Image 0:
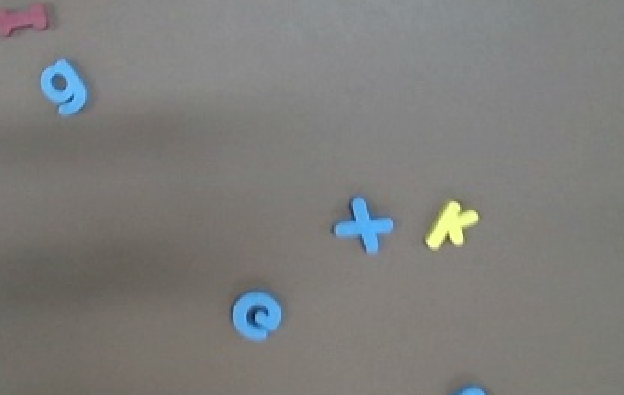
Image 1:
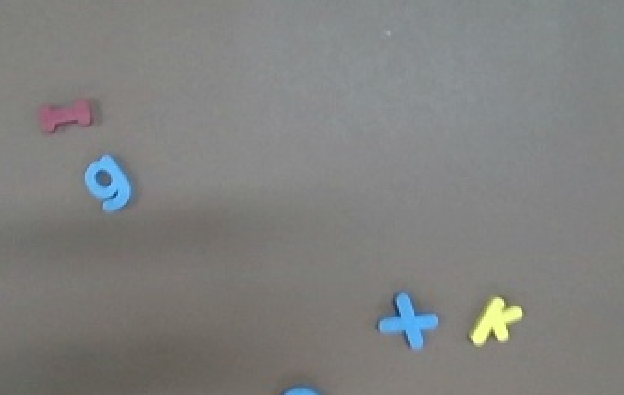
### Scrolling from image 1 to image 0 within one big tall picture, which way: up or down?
down

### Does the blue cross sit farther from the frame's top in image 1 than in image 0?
yes

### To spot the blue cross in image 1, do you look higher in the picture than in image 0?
no

